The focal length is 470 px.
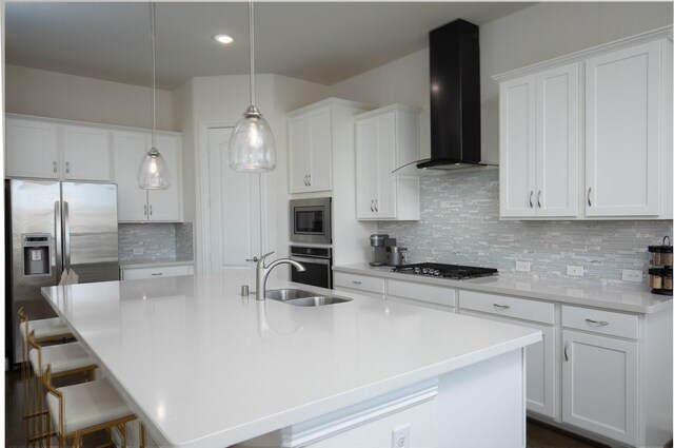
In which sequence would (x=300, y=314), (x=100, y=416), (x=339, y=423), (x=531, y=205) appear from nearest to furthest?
(x=339, y=423)
(x=100, y=416)
(x=300, y=314)
(x=531, y=205)

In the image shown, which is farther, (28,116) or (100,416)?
(28,116)

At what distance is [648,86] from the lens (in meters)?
2.48

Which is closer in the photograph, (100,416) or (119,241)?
(100,416)

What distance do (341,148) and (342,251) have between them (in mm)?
968

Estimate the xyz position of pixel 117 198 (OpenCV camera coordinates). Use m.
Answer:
(-2.21, -0.25, 4.71)

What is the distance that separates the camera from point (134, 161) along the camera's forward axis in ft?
16.4

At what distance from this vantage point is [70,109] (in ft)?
16.1

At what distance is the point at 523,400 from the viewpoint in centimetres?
186

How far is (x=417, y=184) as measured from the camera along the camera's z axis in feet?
13.9

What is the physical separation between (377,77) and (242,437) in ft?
13.8

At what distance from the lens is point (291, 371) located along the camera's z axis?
1.34 meters

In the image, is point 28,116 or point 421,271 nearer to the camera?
point 421,271

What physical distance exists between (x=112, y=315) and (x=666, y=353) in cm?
280

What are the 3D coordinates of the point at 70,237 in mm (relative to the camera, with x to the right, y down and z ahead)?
(-2410, 124, 4223)

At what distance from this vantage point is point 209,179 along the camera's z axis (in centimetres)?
501

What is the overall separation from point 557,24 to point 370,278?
2.34 meters

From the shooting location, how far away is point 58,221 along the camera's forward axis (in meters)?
4.14

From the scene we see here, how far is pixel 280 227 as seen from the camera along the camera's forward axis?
4.91m

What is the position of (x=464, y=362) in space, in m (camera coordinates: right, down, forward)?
(0.40, 0.43, 1.47)

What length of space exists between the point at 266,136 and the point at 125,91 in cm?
393

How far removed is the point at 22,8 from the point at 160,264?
254cm

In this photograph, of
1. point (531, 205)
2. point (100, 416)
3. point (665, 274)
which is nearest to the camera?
point (100, 416)
